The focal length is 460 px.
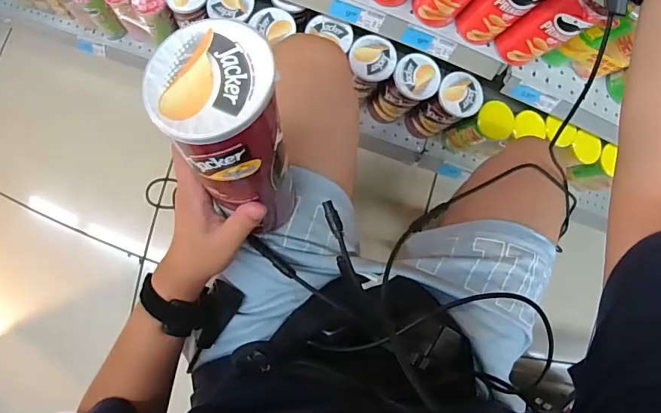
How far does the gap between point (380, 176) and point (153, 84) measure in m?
0.814

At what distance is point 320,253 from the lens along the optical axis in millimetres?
476

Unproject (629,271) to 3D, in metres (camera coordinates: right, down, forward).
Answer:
(0.202, 0.049, 0.268)

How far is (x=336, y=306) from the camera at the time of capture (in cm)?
43.7

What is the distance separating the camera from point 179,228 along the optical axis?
39.2 cm

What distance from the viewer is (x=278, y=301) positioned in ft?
1.521

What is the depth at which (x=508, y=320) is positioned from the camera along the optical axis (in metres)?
0.508

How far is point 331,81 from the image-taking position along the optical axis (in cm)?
50.5

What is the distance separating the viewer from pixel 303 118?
19.06 inches

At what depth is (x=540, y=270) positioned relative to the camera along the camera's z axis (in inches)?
20.87

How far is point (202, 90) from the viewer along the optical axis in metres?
0.249

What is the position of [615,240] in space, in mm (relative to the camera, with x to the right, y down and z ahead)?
(208, 29, 294)

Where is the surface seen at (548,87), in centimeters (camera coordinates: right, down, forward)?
(33.9, -18.6, 64.9)
